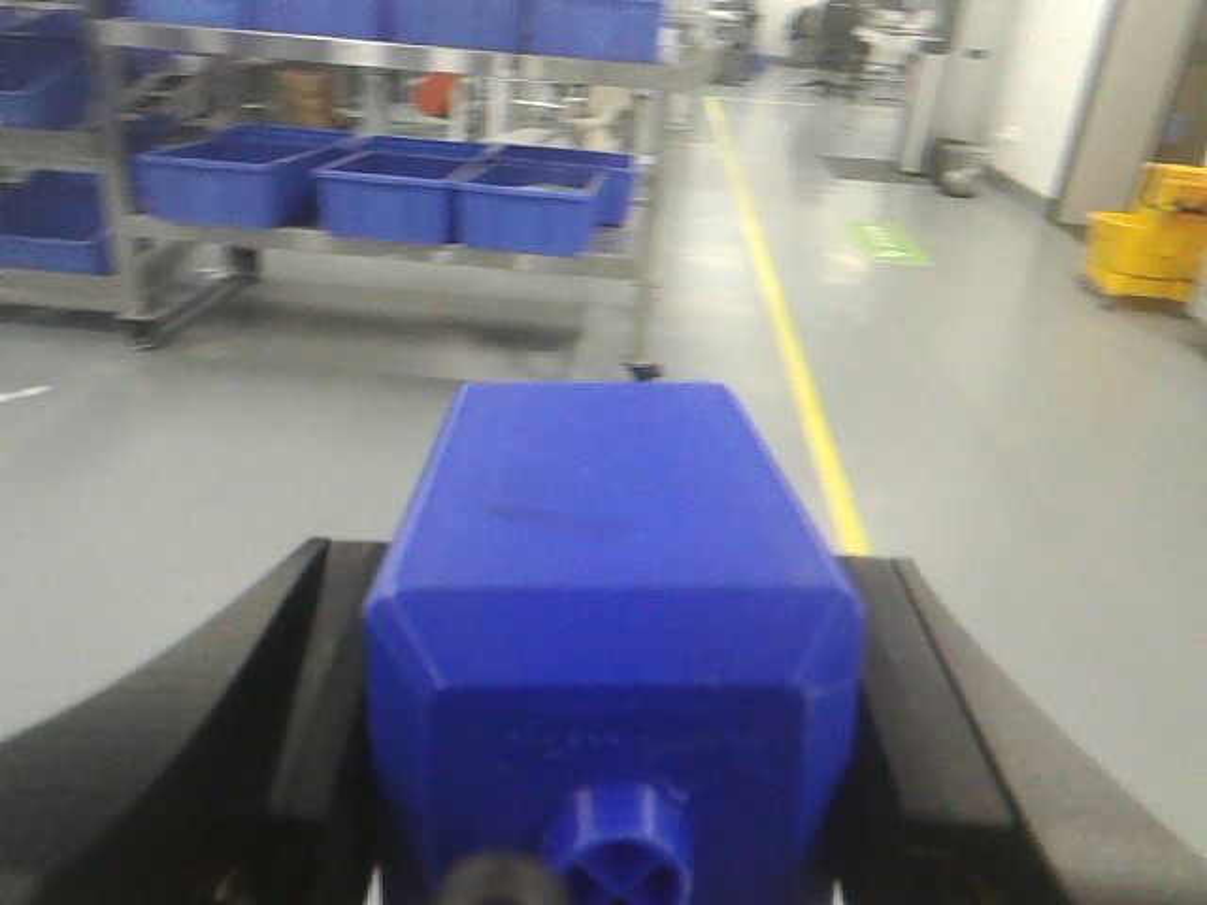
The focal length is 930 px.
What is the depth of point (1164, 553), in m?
2.020
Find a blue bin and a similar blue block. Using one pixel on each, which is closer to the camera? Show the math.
Blue bin: pixel (246, 178), depth ≈ 211.9 cm
Similar blue block: pixel (613, 621), depth ≈ 7.8 cm
Comparison: 7.8 < 211.9
Answer: similar blue block
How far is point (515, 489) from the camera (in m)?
0.097
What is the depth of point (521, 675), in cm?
7.5
